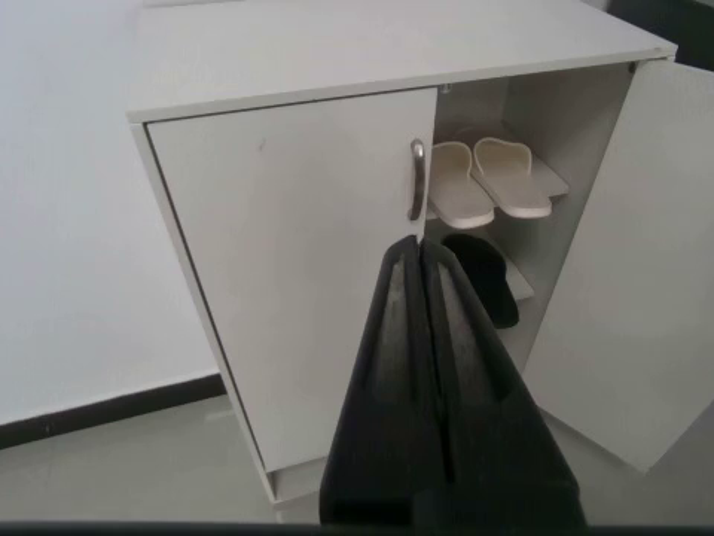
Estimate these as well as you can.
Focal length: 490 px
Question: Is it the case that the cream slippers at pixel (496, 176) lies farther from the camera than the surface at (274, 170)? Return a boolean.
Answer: True

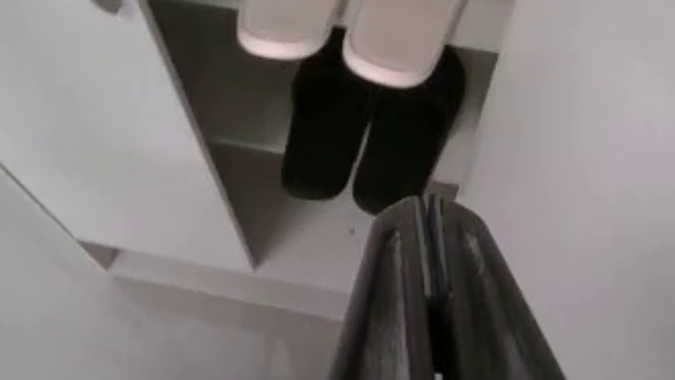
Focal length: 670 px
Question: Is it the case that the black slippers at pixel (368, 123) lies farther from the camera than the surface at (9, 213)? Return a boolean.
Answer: False

